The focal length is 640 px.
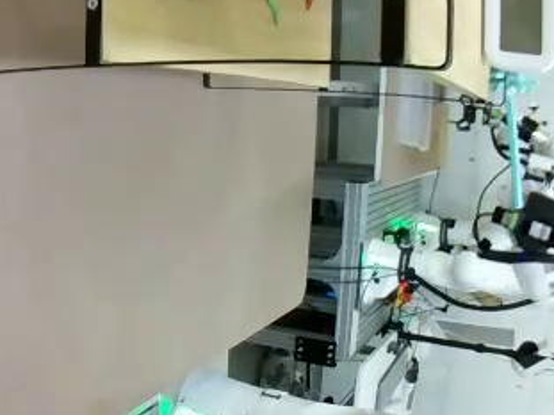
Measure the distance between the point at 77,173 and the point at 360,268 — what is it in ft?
5.081

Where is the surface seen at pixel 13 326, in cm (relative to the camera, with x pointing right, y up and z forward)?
(-23.8, -10.5, 54.0)

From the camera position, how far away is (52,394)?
0.597 m

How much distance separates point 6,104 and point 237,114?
0.464m

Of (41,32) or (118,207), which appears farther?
(118,207)

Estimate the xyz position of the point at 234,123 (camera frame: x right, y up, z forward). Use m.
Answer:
(-0.060, 0.124, 0.940)

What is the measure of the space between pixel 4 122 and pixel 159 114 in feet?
0.825

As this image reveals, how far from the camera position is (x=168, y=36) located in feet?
1.377

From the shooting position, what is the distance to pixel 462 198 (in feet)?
10.652

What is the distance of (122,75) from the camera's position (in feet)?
2.197

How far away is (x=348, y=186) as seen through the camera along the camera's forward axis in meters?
2.063

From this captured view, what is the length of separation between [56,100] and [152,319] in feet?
1.014

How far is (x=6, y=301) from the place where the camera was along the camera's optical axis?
0.529m

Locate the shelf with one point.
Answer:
(221,13)

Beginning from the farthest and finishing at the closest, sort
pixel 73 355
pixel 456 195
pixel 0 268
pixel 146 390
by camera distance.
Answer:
pixel 456 195, pixel 146 390, pixel 73 355, pixel 0 268

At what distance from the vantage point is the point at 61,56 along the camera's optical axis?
0.580 meters

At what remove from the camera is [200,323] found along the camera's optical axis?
0.885 m

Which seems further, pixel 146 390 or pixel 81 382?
pixel 146 390
